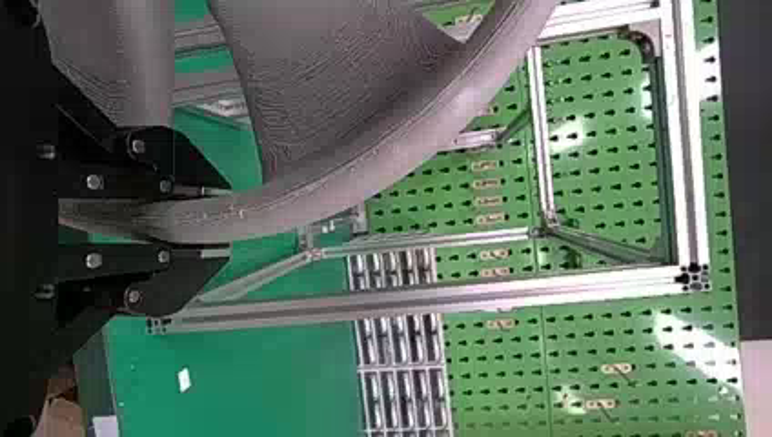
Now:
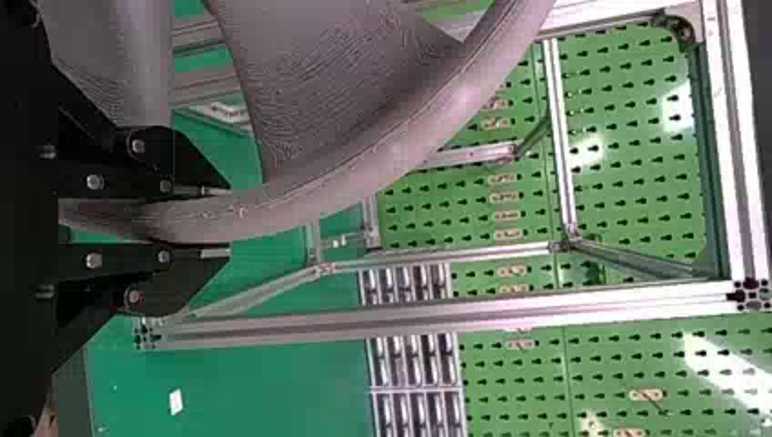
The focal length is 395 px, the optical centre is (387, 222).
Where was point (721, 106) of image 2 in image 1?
[675, 114]
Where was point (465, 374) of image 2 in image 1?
[448, 352]
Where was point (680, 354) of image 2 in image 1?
[648, 330]
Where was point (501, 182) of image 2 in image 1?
[484, 169]
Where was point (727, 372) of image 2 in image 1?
[690, 346]
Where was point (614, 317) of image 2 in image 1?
[586, 297]
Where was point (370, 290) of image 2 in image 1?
[358, 273]
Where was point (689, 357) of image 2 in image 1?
[656, 333]
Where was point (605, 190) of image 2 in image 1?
[582, 176]
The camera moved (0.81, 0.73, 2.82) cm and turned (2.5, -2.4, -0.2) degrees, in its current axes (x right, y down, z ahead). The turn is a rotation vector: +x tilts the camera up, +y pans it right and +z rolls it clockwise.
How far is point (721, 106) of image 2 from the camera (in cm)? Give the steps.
Match in image 1: (675, 114)
Lens distortion: small
Corrected for the turn = (675, 114) rotated by (-2.5, 2.4, 0.2) degrees = (698, 130)
Shift in y = 130 − 106 = 24 px
Pixels from centre = 130 − 222 = -92 px
Depth = (focal length × move down − pixels from centre × move ahead) / shift = (395 × 0.73 − (-92) × 2.82) / 24 = (288.35 − (-259.44)) / 24 = 547.79 / 24 = 22.8 cm
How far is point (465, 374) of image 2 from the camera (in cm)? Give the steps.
Match in image 1: (448, 352)
Lens distortion: small
Corrected for the turn = (448, 352) rotated by (-2.5, 2.4, 0.2) degrees = (466, 373)
Shift in x = 466 − 465 = 1 px, too small to triangulate
Estimated depth ≈ 108.8 cm
